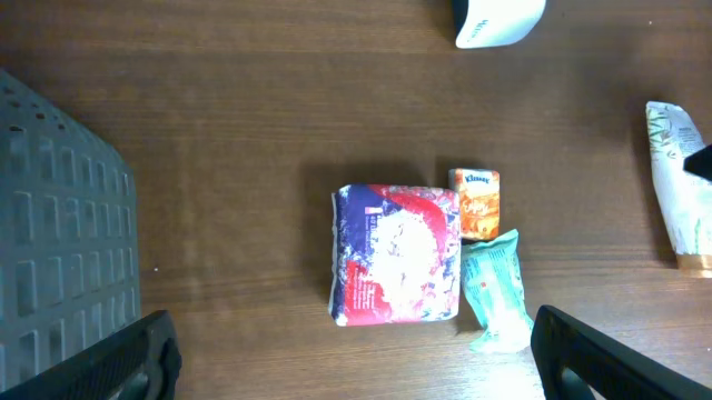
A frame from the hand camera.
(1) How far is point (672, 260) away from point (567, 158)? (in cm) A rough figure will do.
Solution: 19cm
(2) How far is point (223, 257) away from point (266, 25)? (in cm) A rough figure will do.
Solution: 26cm
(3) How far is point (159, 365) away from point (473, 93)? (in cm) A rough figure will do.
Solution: 42cm
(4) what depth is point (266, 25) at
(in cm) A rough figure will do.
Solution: 40cm
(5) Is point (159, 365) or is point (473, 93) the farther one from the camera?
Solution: point (473, 93)
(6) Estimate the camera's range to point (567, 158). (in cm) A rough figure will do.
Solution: 44cm
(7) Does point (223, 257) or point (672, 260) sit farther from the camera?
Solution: point (672, 260)
